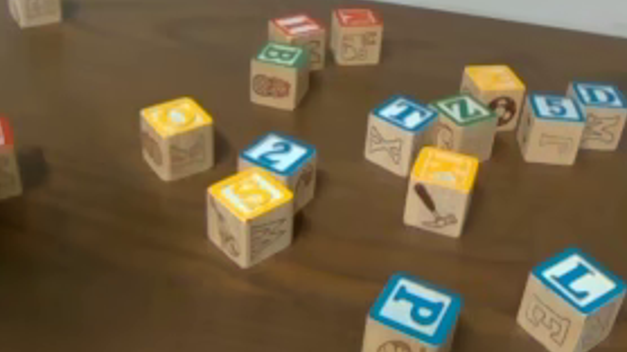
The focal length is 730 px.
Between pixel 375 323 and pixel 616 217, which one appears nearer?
pixel 375 323

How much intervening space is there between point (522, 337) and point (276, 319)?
108mm

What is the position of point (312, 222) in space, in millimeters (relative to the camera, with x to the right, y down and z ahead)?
(0, 23, 377)

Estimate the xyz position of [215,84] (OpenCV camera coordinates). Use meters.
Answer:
(-0.064, -0.061, 0.484)

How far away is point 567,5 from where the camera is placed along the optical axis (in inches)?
22.95

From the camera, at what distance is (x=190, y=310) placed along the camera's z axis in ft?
1.067

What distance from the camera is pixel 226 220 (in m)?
0.340

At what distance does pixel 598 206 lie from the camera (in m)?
0.402

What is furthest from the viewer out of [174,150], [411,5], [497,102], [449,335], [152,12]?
[411,5]

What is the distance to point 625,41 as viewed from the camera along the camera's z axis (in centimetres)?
58.0

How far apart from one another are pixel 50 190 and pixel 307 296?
149mm

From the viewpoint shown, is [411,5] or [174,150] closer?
[174,150]

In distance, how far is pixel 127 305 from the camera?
32.4 centimetres

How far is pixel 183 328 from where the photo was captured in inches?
12.48

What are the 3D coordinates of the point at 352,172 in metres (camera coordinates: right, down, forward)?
(0.023, -0.002, 0.413)

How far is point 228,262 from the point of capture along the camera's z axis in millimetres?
350

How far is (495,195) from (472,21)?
0.235m

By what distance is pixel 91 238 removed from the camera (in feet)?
1.172

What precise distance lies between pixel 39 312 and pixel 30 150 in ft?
0.412

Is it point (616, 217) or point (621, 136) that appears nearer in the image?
point (616, 217)

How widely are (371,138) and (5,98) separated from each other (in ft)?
0.745

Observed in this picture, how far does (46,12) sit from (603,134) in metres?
0.394

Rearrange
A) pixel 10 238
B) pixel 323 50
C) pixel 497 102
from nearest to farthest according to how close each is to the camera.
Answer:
pixel 10 238, pixel 497 102, pixel 323 50
